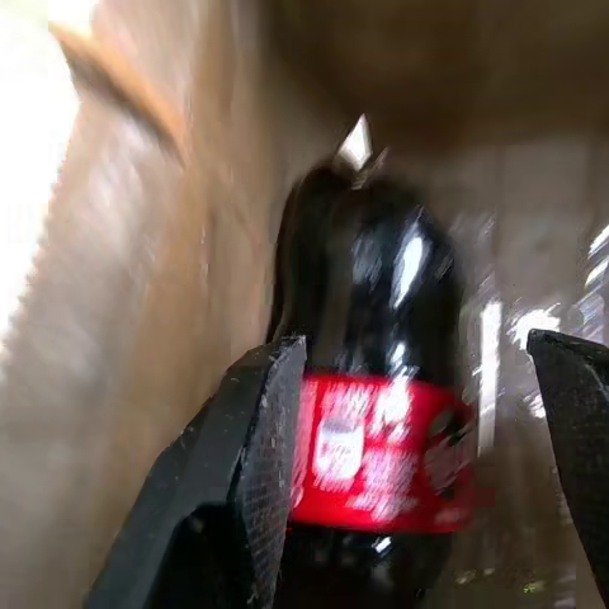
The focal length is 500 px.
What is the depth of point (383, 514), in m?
0.099
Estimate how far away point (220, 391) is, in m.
0.074
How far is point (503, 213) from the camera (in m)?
0.149
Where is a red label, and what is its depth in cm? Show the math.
Position in the image: (386, 444)
Endpoints: (380, 531), (389, 380)
Span in pixels = sqrt((389 - 380)^2 + (531 - 380)^2) = 151 px
Physical span ≈ 3.1 cm
Distance = focal length * physical span / span in pixels = 500 * 3.1 / 151 = 10.3 cm
